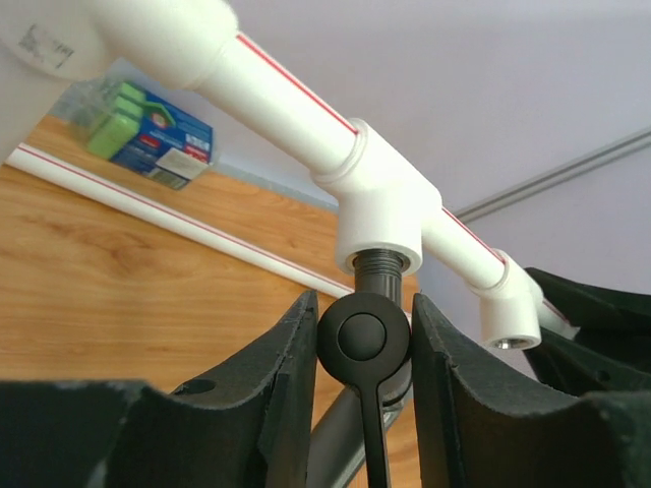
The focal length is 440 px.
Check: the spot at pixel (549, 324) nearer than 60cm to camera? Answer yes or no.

yes

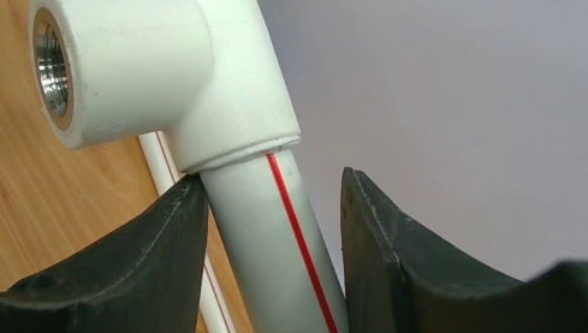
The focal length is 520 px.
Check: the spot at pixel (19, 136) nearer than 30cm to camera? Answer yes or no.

no

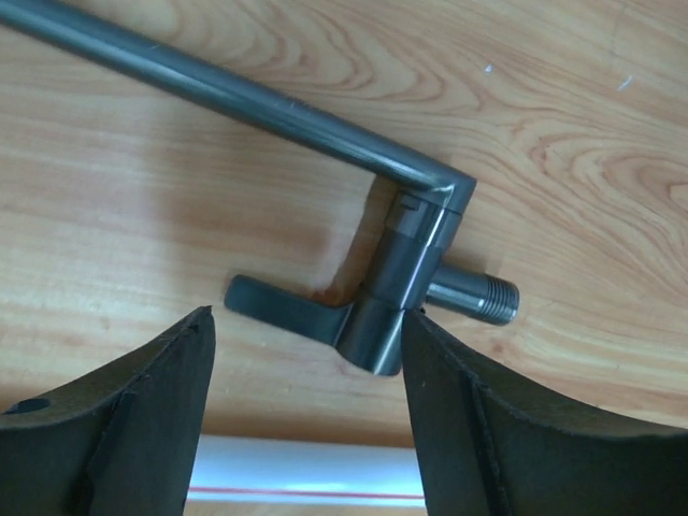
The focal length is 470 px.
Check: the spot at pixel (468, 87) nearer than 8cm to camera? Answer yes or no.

no

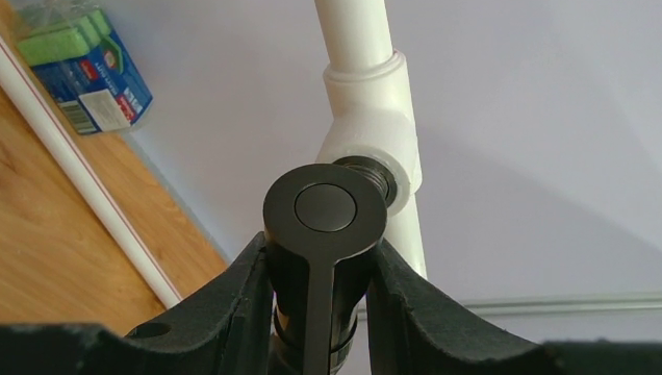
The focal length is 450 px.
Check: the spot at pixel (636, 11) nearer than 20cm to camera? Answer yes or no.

no

